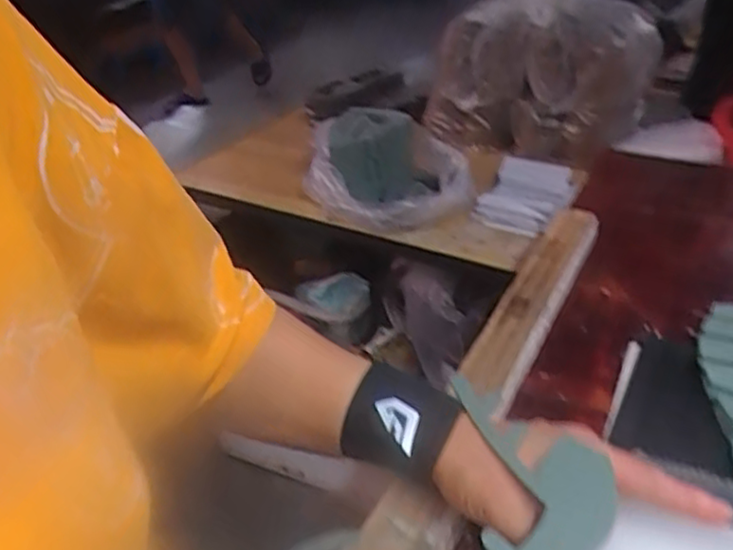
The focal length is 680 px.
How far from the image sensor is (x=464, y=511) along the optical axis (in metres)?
0.331

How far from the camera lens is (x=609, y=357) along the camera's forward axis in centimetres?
49.4

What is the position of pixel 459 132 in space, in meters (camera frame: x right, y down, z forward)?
(0.186, -0.286, 1.371)

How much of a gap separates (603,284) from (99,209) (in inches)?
16.75

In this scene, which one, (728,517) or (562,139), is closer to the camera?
(728,517)

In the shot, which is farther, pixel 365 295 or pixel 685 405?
pixel 365 295

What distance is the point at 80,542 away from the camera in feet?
0.631

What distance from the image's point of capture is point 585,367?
0.489 metres

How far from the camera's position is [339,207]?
43.77 inches

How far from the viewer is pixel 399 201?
1032 millimetres

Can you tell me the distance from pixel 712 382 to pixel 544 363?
0.360ft

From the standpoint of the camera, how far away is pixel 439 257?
1101 mm

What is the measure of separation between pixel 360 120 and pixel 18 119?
96.7 centimetres

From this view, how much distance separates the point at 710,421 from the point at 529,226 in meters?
0.640

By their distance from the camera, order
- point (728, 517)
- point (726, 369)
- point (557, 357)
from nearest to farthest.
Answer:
point (728, 517)
point (726, 369)
point (557, 357)

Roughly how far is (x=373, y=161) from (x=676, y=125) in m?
0.569

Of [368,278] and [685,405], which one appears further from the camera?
[368,278]

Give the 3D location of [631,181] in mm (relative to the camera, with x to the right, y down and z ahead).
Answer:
(287, -101, 740)

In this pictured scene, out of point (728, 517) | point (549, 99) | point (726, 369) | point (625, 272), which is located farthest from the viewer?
point (549, 99)

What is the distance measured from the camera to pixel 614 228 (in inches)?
27.45

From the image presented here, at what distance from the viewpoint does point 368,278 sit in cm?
143.4

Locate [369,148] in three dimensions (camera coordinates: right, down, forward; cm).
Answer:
(0.5, -21.4, 115.3)

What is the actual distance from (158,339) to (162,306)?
1.9cm
